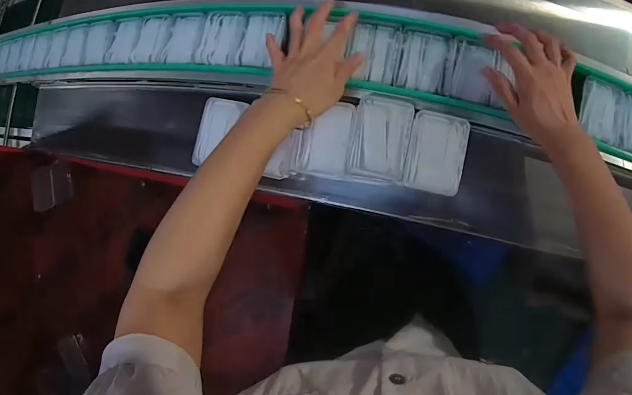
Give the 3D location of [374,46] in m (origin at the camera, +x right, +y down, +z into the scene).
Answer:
(0.066, -0.182, 0.426)

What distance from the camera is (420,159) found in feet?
1.277

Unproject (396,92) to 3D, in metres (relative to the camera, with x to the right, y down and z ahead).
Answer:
(0.089, -0.121, 0.416)

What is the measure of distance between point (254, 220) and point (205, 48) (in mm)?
251

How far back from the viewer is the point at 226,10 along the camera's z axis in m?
0.465

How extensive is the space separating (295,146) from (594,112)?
36.5 centimetres

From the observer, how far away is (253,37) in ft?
1.502

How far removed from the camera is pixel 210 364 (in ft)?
1.785

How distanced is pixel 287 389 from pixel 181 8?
0.511 meters

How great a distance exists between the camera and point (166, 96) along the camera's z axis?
50.8cm

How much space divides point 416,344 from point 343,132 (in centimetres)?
26.1

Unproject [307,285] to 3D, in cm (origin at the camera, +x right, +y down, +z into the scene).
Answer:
(-2.8, 28.6, 121.8)

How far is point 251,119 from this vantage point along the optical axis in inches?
13.37

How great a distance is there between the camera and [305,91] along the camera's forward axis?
346mm

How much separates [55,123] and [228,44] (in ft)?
1.252

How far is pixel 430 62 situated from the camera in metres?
0.411

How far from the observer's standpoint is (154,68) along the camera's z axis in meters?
0.497
